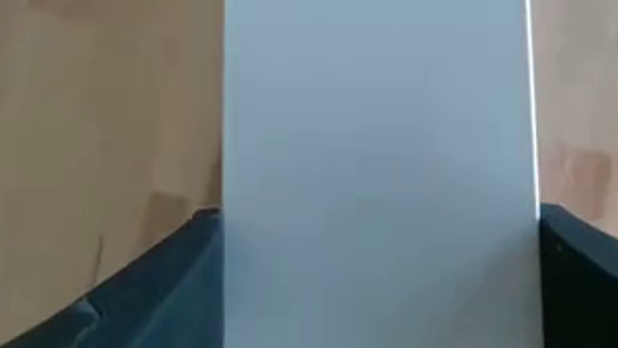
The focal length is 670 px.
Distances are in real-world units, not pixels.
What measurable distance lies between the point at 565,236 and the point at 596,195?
0.09 metres

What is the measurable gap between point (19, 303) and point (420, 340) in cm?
12.2

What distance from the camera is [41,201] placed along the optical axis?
177 millimetres

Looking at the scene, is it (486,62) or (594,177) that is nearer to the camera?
(486,62)

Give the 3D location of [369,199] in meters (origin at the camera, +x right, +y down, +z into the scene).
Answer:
(0.009, 0.004, 0.100)

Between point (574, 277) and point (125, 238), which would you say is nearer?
point (574, 277)

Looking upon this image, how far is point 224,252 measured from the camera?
0.10 metres

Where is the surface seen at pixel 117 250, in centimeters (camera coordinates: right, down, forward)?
(-5.0, 2.0, 17.7)

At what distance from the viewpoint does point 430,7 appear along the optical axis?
0.10 m

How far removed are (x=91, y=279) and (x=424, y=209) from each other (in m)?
0.11

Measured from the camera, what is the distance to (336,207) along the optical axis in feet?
0.33

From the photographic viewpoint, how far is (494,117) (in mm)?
99

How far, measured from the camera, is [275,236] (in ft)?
0.33

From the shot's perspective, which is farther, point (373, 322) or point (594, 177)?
point (594, 177)

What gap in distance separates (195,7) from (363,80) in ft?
0.29

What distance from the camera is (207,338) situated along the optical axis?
0.287 feet

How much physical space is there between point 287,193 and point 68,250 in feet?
0.32

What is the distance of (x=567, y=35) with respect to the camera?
0.17 meters

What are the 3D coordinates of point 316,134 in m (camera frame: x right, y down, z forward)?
(0.001, -0.006, 0.101)

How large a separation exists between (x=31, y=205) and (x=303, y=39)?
10.9 centimetres

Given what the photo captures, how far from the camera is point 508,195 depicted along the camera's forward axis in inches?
3.89
